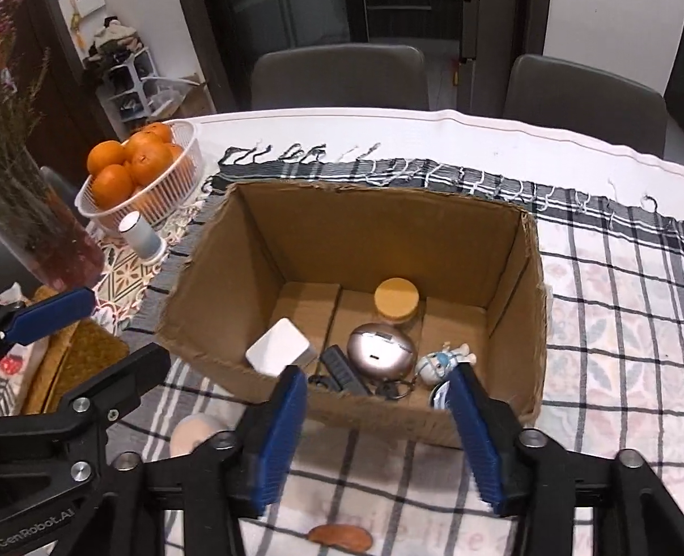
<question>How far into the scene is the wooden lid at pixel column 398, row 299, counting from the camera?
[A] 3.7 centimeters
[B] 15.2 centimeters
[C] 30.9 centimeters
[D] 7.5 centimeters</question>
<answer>C</answer>
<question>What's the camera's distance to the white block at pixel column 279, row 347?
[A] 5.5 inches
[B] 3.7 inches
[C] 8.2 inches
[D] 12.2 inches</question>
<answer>D</answer>
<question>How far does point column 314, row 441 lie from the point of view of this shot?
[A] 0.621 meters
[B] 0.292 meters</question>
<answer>B</answer>
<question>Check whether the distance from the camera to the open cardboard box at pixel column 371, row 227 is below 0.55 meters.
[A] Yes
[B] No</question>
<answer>A</answer>
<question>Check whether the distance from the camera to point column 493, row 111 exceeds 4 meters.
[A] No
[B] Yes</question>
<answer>A</answer>
